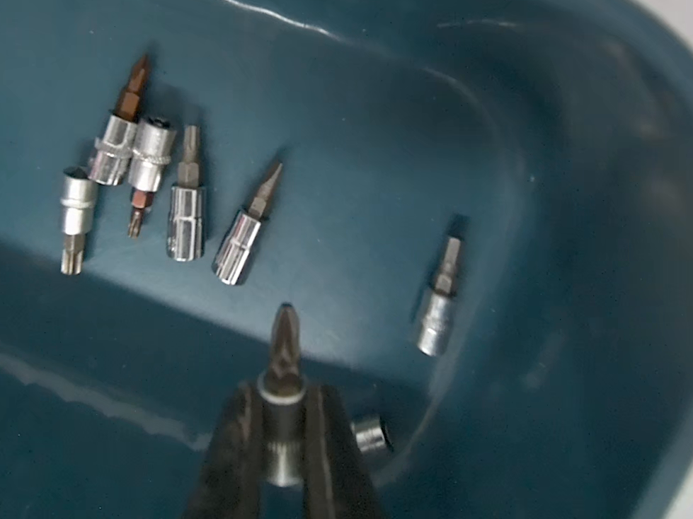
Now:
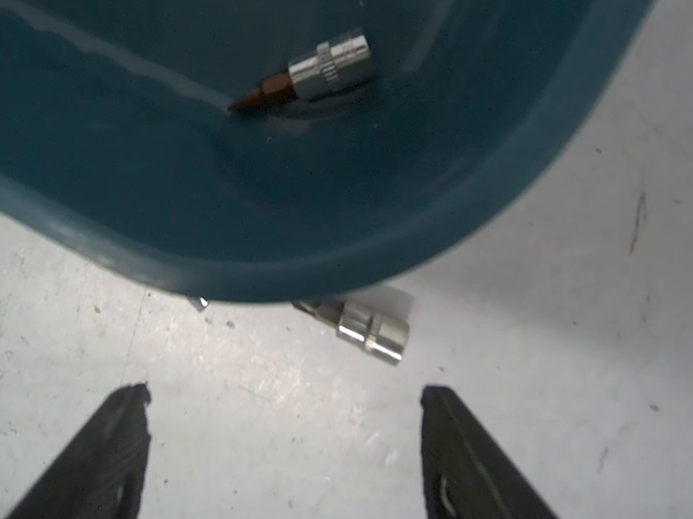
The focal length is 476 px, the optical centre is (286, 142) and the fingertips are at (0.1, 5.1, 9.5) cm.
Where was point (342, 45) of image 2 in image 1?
[364, 433]
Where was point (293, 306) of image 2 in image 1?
out of view
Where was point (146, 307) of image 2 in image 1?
out of view
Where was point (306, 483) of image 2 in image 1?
out of view
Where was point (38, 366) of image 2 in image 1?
out of view
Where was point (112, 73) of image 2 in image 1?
[179, 451]
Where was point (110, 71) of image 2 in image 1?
[177, 449]
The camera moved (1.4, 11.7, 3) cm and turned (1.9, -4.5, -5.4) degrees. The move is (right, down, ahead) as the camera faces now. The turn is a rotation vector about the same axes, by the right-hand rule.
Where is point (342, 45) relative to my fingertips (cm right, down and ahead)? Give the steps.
In image 1: (364, 433)
Lens distortion: small
Without the rotation = (364, 433) rotated by (-1.9, 4.5, 5.4) degrees = (375, 468)
Parallax in y = 468 - 45 = 423 px
Pixels from centre = 468 - 142 = 326 px
Depth = (focal length * move down - pixels from centre * move ahead) / parallax = (476 * 11.7 - 326 * 3) / 423 = (5569.2 - 978) / 423 = 4591.2 / 423 = 10.9 cm
Right of the camera = (x - centre x) * depth / focal length = (342 - 286) * 10.9 / 476 = 1.3 cm
Down from the camera = (y - centre y) * depth / focal length = (45 - 142) * 10.9 / 476 = -2.2 cm
From the fingertips = (right, down, depth) - fingertips = (1.3, -2.2, 10.9) - (0.1, 5.1, 9.5) = (1.2, -7.3, 1.4) cm
Between the fingers? no
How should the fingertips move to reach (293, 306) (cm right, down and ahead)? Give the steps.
In image 1: out of view, so can't triangulate
Depth: about 13.0 cm
Right of the camera: about 0.2 cm
Down from the camera: about 4.2 cm
From the fingertips = (right, down, depth) - fingertips = (0.2, 4.2, 13.0) - (0.1, 5.1, 9.5) = (0.1, -0.9, 3.5) cm
Between the fingers? no
